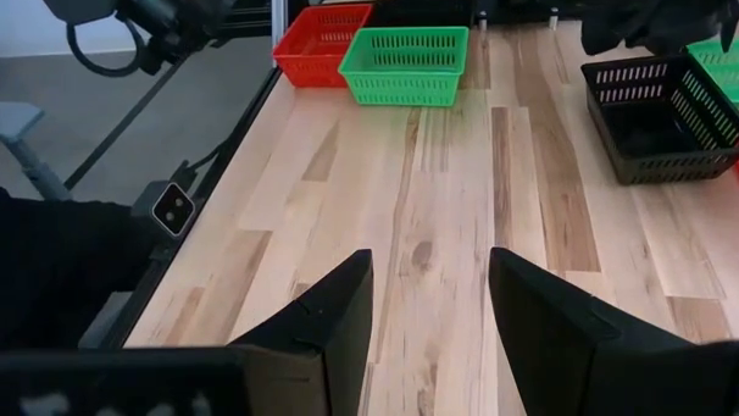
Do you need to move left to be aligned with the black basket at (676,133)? No.
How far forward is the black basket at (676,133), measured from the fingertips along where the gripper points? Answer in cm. Roughly 32.4 centimetres.
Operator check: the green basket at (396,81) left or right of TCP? Left.
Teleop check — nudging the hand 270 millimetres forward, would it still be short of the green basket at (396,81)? Yes.
